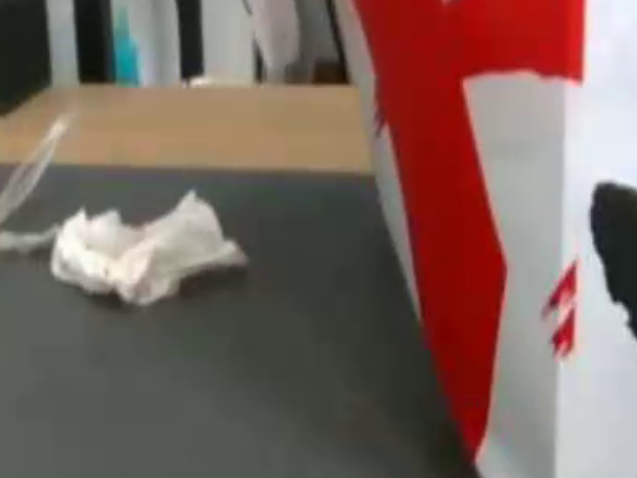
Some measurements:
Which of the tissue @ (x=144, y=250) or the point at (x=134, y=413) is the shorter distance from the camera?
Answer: The point at (x=134, y=413)
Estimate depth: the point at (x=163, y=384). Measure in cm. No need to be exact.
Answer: 38 centimetres
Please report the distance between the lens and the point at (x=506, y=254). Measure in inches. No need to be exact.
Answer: 11 inches
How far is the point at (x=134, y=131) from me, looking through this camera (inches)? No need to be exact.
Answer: 28 inches
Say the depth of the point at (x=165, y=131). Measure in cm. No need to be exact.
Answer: 71 centimetres
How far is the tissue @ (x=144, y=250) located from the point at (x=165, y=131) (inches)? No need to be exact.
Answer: 11 inches
